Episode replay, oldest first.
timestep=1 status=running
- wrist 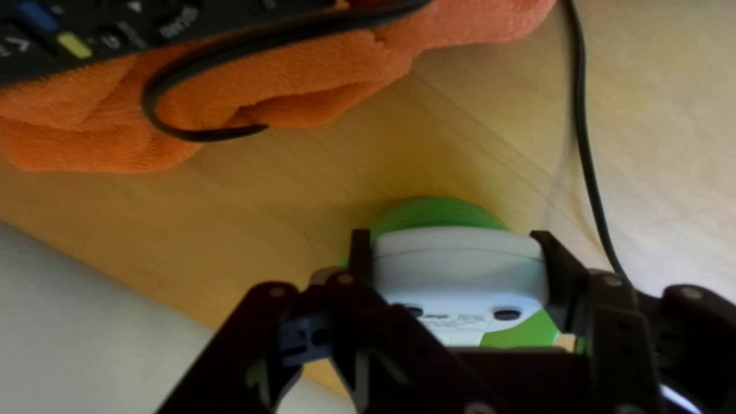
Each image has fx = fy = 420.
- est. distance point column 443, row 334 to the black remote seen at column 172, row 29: 0.145 metres
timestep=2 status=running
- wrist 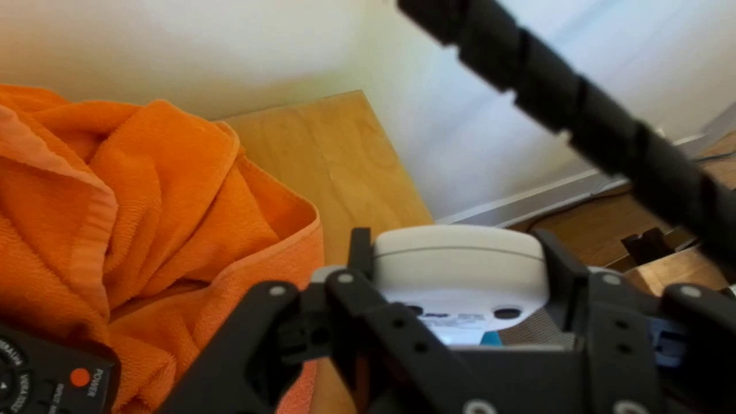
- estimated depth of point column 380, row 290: 0.143 metres
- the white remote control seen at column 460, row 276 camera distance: 0.139 metres
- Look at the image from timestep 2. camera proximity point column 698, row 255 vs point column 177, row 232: point column 177, row 232
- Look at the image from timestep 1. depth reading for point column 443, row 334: 0.177 metres
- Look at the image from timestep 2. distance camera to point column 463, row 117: 0.679 metres
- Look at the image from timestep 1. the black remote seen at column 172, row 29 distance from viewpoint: 0.115 metres
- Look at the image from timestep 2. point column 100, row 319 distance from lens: 0.218 metres
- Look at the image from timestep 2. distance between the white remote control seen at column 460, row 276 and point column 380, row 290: 0.027 metres
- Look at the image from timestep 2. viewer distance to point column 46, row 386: 0.181 metres
